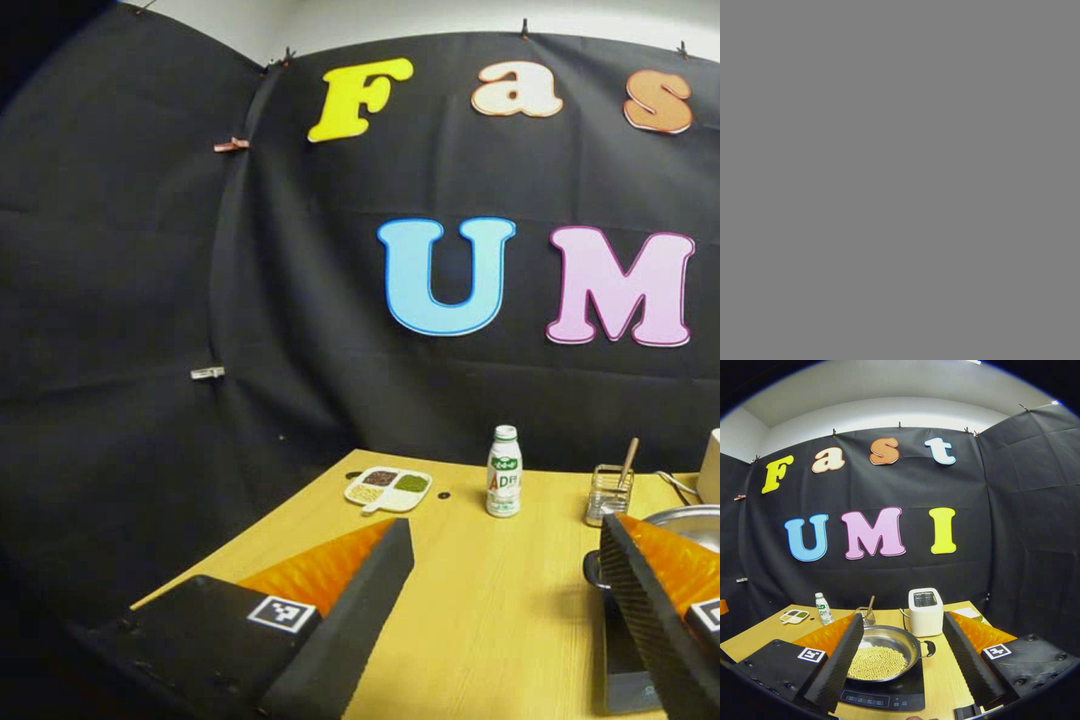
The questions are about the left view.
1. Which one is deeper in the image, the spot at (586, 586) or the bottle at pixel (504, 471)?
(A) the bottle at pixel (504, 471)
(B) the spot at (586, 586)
(A) the bottle at pixel (504, 471)
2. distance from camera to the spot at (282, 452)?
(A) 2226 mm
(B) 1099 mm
(B) 1099 mm
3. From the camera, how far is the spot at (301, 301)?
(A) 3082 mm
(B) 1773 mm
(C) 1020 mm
(C) 1020 mm
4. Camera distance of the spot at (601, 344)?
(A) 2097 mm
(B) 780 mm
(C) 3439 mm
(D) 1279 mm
(B) 780 mm
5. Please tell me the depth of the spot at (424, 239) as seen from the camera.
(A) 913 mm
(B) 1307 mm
(A) 913 mm
